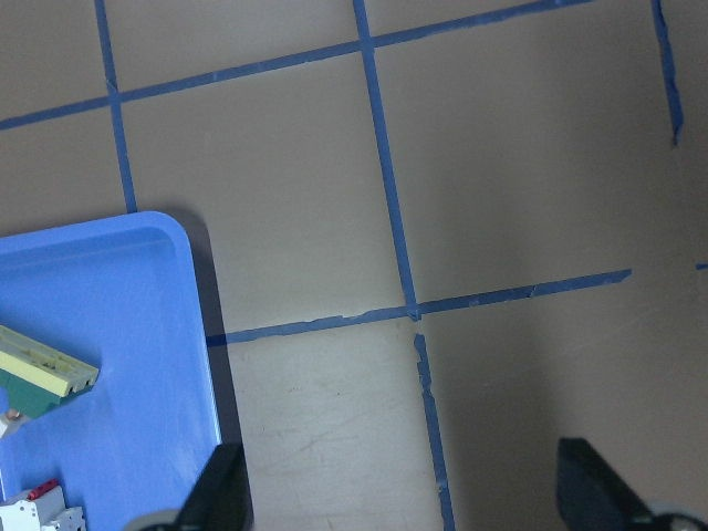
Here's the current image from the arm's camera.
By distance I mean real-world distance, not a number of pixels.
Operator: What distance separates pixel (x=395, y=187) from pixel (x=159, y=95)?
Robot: A straight line from pixel (x=395, y=187) to pixel (x=159, y=95) would be 234 mm long.
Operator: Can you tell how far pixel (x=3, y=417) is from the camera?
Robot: Pixel (x=3, y=417) lies at roughly 457 mm from the camera.
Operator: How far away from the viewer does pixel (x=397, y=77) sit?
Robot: Measured from the camera, pixel (x=397, y=77) is 450 mm away.
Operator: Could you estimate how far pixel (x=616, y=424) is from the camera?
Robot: In camera coordinates, pixel (x=616, y=424) has a depth of 435 mm.
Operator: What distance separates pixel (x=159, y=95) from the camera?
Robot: The camera is separated from pixel (x=159, y=95) by 472 mm.
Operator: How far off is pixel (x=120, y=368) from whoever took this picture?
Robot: The camera sees pixel (x=120, y=368) at a depth of 480 mm.
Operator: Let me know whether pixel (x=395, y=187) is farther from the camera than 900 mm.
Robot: No
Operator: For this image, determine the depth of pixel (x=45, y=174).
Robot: In camera coordinates, pixel (x=45, y=174) has a depth of 484 mm.
